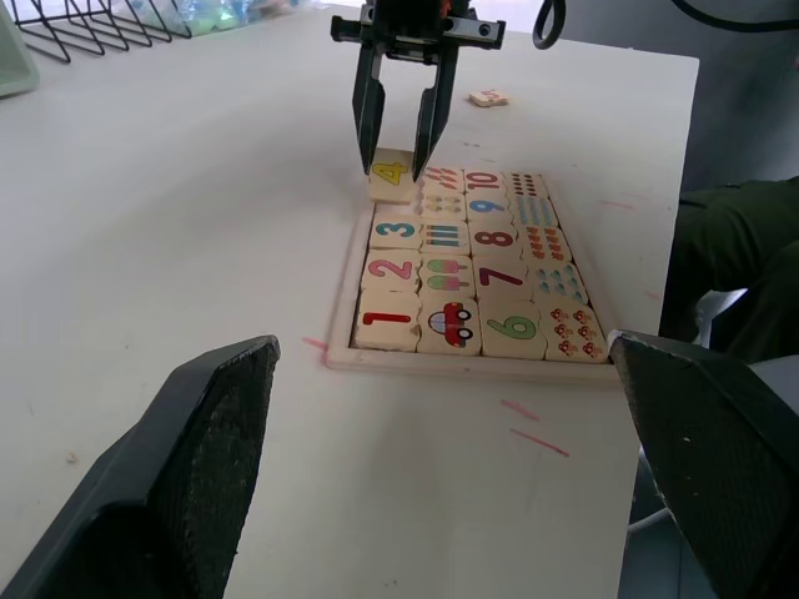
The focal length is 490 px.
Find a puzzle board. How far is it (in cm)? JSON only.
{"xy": [467, 281], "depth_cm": 24.5}
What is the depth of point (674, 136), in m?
0.438
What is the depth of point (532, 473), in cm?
16.8
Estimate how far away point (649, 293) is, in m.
0.254
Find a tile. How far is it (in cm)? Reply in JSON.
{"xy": [387, 325], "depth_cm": 21.5}
